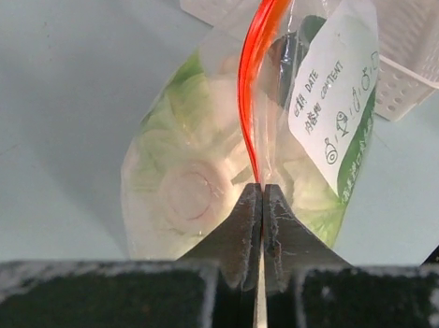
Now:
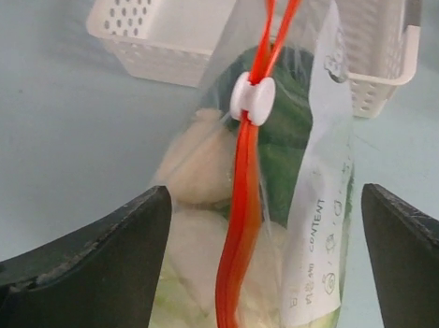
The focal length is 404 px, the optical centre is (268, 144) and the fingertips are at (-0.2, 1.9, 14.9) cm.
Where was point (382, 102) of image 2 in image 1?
[410, 106]
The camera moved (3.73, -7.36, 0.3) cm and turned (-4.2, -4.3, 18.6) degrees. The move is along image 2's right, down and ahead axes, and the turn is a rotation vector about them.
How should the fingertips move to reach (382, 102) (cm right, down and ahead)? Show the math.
Same point in image 1: (410, 106)
Lens distortion: small
With the camera's turn undone = (410, 106) rotated by (4.2, 4.3, -18.6) degrees = (421, 24)
Parallax in y = 24 − 102 = -78 px
Pixels from centre = 24 − 144 = -120 px
Depth = (focal length × move down − pixels from centre × move ahead) ÷ parallax = (404 × (-7.36) − (-120) × 0.3) ÷ (-78) = (-2973.44 − (-36)) ÷ (-78) = -2937.44 ÷ (-78) = 37.7 cm
Right of the camera = (x − centre x) × depth ÷ focal length = (382 − 268) × 37.7 ÷ 404 = 10.6 cm
Down from the camera = (y − centre y) × depth ÷ focal length = (102 − 144) × 37.7 ÷ 404 = -3.9 cm
From the fingertips = (right, down, depth) − fingertips = (10.6, -3.9, 37.7) − (-0.2, 1.9, 14.9) = (10.8, -5.8, 22.8) cm
Is that point where the fingertips would close? no
